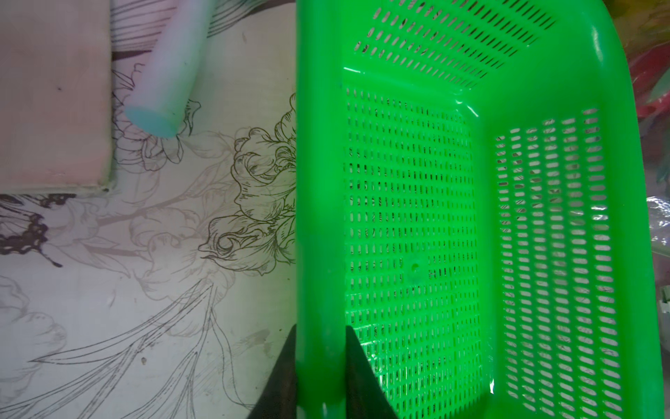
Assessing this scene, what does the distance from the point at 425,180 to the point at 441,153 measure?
0.108 feet

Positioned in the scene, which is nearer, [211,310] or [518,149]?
[211,310]

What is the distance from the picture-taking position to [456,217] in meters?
0.218

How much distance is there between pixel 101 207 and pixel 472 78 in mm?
288

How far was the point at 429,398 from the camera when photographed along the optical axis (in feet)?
0.631

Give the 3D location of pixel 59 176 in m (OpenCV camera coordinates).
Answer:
(-0.149, -0.015, 0.131)

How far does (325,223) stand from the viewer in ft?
0.223

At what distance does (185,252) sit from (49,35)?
137 mm

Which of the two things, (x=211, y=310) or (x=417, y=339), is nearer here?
(x=211, y=310)

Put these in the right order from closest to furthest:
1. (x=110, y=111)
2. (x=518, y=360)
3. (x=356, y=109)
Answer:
(x=110, y=111) < (x=356, y=109) < (x=518, y=360)

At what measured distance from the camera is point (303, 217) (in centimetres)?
7.1

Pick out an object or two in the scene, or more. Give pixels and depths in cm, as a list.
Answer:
- green basket [544, 72]: 18.4 cm

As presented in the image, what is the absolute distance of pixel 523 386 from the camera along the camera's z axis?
204 millimetres

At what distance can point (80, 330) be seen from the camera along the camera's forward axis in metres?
0.133

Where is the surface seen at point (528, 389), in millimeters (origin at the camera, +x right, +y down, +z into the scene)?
(176, 148, 201)

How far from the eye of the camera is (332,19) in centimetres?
7.7

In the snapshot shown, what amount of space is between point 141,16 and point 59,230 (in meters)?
0.134

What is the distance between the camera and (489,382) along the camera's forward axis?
22.3cm
